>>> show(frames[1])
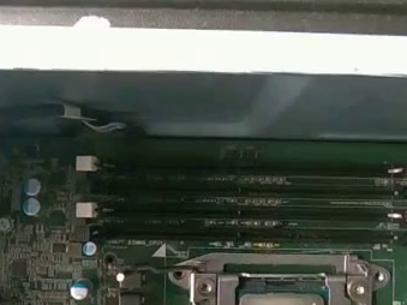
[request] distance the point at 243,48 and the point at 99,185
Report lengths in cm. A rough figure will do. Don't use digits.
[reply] fifteen centimetres
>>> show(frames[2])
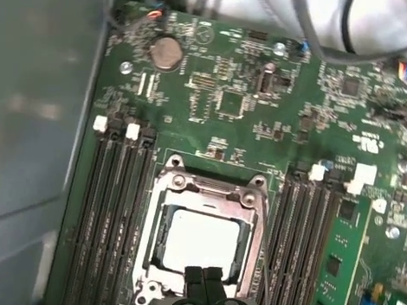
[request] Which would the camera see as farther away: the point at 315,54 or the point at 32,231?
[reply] the point at 315,54
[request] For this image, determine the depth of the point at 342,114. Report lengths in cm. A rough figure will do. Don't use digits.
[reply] twenty-three centimetres
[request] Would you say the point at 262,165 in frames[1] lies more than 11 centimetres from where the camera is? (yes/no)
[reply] yes
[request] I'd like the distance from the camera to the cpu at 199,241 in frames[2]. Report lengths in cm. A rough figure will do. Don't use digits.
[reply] twenty-two centimetres
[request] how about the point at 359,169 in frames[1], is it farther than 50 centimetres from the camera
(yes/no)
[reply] no
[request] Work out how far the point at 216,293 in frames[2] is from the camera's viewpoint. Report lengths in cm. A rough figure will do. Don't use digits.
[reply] thirteen centimetres
